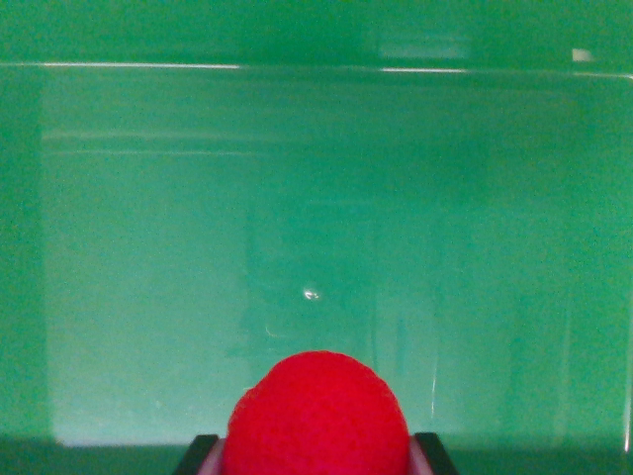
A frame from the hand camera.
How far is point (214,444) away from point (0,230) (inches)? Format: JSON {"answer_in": 4.8}
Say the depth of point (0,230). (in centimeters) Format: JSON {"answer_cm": 21.1}
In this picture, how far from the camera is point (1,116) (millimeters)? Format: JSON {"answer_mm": 206}
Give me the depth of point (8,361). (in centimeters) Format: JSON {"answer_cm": 21.6}
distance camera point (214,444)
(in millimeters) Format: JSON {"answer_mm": 142}
